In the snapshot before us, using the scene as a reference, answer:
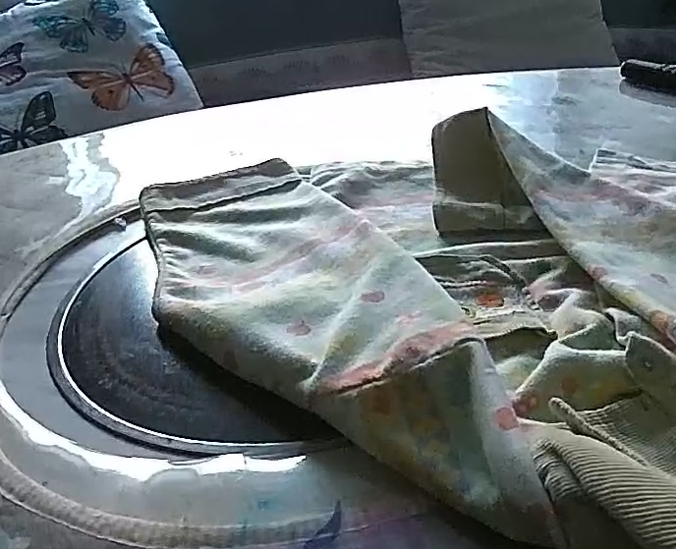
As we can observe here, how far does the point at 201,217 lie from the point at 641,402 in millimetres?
289

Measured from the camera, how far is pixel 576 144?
51.6cm

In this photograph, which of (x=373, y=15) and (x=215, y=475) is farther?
(x=373, y=15)

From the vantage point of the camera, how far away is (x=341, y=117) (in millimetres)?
602

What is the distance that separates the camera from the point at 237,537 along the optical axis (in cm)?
21.8

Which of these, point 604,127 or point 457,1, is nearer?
point 604,127

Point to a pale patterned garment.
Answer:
[499,328]

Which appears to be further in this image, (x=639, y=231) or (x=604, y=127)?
(x=604, y=127)

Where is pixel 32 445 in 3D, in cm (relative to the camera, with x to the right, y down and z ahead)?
(-12.3, 6.4, 26.8)

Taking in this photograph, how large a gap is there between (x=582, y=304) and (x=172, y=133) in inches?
16.22

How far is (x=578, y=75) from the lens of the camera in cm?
70.6

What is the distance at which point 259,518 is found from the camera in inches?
8.85

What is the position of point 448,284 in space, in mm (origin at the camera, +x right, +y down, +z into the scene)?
(51, 4, 338)

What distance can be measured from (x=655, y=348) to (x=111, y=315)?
0.252m

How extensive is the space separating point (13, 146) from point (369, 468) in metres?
1.477

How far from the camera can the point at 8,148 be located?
147.2 cm

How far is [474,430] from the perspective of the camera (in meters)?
0.223

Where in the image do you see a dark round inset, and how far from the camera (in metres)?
(145,367), 0.311 metres

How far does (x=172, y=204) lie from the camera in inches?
17.76
